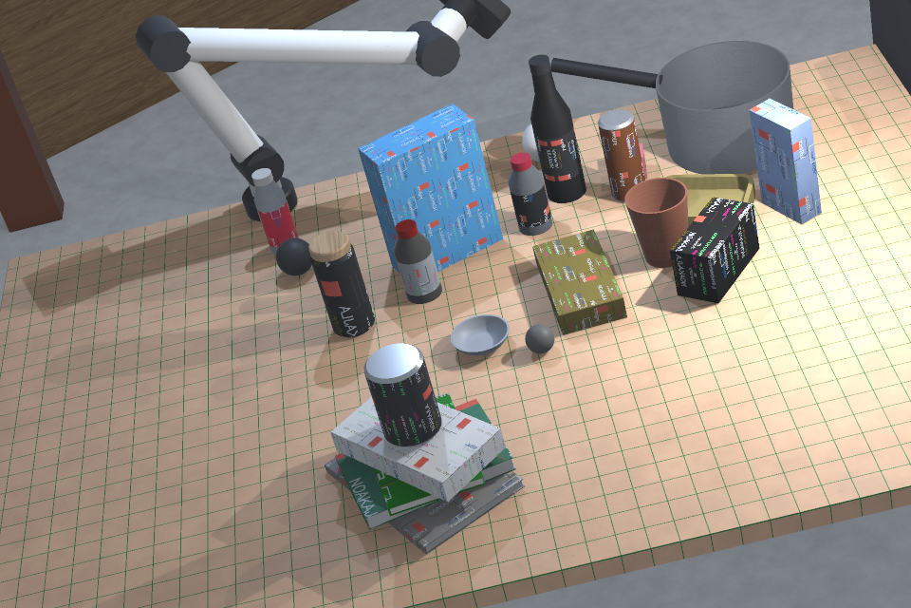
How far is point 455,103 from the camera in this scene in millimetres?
4649

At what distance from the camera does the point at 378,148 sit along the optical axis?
2.486 metres

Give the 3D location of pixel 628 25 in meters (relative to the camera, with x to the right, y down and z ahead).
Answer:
(0.469, -0.754, 4.785)

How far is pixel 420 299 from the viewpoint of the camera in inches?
99.43

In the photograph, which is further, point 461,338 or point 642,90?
point 642,90

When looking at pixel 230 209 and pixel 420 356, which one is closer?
pixel 420 356

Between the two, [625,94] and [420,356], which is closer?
[420,356]

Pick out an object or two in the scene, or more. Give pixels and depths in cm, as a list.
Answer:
- pot (707, 89): 275.1 cm
- box (425, 461): 213.3 cm

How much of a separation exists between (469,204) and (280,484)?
52.9 centimetres

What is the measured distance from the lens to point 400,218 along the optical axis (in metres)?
2.509

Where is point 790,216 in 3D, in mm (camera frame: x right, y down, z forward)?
(474, -124, 2497)

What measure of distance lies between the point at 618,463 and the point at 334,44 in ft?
2.708

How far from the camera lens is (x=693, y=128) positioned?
2.592 metres

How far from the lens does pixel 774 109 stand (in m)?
2.440

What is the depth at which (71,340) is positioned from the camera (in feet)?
8.692

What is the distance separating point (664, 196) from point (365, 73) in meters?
2.516

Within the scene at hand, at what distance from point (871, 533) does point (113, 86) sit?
8.751 ft

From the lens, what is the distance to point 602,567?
2.052 meters
